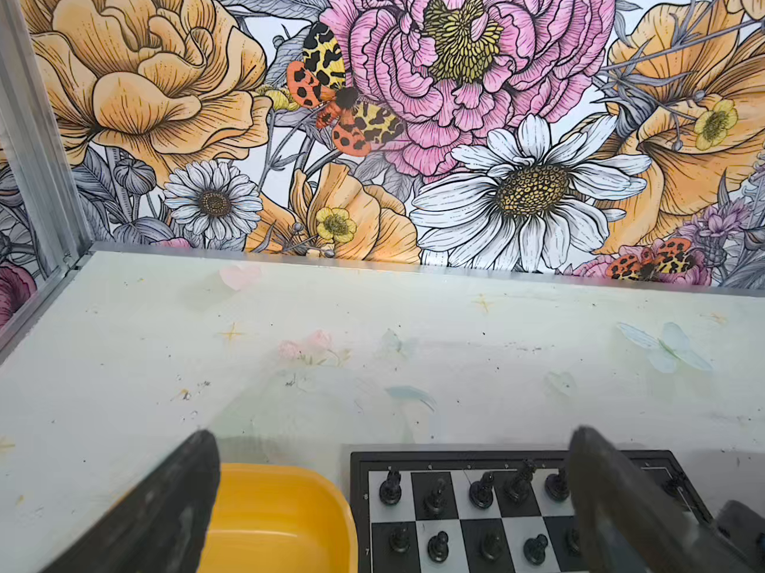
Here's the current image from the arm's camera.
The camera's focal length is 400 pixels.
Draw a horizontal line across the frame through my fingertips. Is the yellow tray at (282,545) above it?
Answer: no
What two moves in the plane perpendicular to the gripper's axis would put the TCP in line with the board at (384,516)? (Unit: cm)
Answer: left: 0.7 centimeters, down: 24.0 centimeters
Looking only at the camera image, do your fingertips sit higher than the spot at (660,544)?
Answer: yes
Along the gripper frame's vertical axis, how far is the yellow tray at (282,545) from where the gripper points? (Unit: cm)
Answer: down: 24.1 centimeters
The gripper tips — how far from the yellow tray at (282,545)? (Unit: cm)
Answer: ~27.4 centimeters
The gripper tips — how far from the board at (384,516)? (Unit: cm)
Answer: ~26.9 centimeters
